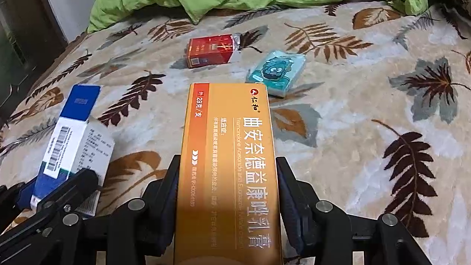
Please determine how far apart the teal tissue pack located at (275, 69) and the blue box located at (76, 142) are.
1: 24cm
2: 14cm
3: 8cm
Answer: 1
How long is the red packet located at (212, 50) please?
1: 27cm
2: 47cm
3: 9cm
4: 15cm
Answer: 3
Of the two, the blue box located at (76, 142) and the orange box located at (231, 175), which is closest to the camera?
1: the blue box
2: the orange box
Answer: 2
